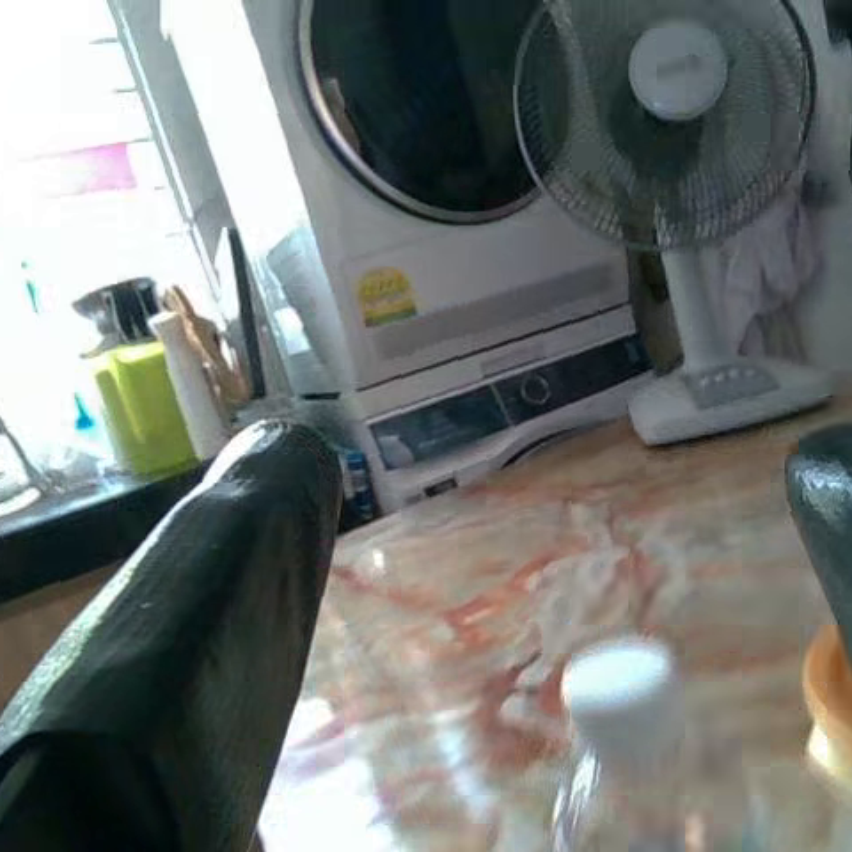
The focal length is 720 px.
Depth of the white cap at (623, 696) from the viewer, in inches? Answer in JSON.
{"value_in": 6.7}
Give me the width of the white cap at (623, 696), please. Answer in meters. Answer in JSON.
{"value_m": 0.027}
